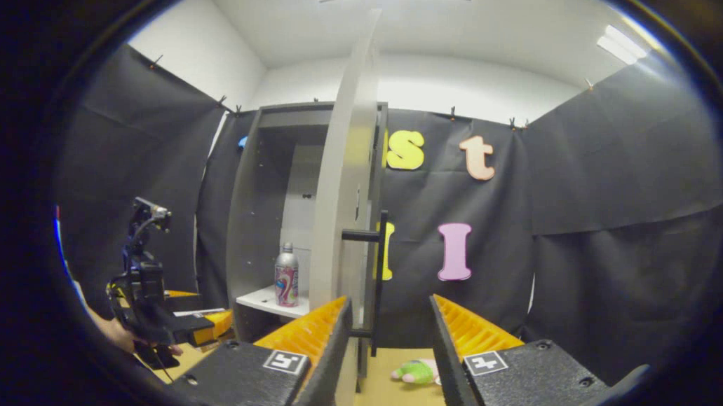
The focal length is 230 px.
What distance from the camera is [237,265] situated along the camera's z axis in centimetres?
43.1

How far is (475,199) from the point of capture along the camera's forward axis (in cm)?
80.5

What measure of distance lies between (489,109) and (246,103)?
72.67 inches

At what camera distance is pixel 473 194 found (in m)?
0.814

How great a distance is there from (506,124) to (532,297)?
92.3 centimetres

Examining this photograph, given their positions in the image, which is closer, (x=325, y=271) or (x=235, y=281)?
(x=325, y=271)

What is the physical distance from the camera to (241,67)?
1.367 metres

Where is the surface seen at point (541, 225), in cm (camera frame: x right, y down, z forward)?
(69.8, 9.4, 67.0)

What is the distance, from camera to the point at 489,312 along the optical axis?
0.668 meters

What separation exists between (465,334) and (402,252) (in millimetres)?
748

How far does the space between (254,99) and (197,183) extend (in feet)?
3.697

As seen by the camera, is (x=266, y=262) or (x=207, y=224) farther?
(x=207, y=224)

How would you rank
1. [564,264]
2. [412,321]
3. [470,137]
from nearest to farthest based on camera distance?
[564,264] < [412,321] < [470,137]

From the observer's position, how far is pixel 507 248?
0.723 meters

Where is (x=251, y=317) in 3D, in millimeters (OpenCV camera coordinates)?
(-283, 312, 440)

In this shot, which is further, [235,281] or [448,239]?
[448,239]

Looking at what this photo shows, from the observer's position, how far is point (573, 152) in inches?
20.12

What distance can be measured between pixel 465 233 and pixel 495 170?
1.116 ft

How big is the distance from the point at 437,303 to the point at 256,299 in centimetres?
44.6

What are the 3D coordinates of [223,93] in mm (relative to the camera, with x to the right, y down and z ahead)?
(-1097, -951, 1287)

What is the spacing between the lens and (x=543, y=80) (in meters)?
1.113

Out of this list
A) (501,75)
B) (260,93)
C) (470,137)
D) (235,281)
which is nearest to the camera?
(235,281)

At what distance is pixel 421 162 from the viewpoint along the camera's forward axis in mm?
892
